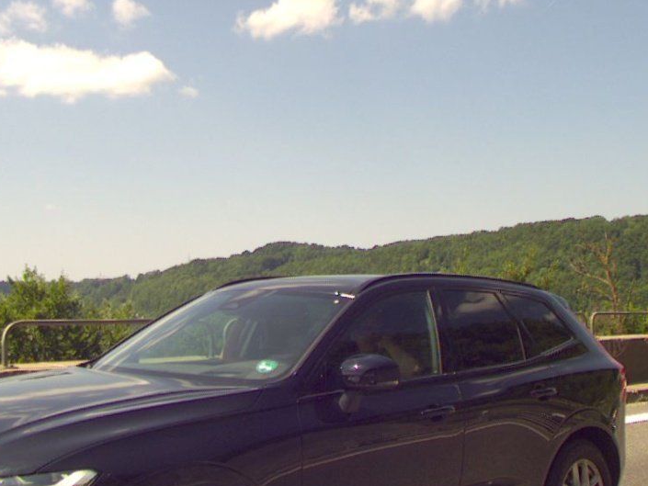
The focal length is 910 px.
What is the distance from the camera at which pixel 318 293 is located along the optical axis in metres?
4.81

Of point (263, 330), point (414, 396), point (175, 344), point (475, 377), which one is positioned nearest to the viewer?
point (414, 396)

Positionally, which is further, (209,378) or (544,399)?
(544,399)

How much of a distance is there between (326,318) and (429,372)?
3.45ft

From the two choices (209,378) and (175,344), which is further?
(175,344)

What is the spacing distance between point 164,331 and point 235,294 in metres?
0.48

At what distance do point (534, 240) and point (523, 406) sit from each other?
17.3 metres

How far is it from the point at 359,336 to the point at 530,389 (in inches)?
49.9

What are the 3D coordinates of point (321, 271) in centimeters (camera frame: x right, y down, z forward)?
(-3, 17, 550)

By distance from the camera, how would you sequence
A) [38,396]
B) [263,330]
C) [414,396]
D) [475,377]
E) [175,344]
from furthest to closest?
[263,330] > [175,344] > [475,377] > [414,396] > [38,396]

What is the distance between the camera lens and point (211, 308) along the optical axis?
5224 mm

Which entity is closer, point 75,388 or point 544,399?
point 75,388

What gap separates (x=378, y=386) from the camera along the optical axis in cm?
401

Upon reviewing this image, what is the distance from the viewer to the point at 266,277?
5.30 metres

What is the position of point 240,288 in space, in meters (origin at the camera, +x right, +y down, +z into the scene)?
(-0.50, 0.26, 5.31)

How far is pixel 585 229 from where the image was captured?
2498cm

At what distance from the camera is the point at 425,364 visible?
184 inches

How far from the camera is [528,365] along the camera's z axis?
5068 millimetres

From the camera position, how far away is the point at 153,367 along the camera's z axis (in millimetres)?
4354

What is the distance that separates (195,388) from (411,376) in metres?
0.97

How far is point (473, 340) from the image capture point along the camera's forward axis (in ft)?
15.5

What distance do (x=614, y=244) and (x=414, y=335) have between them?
21455 millimetres

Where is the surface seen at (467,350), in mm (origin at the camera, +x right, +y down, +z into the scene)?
(724, 535, 4758)
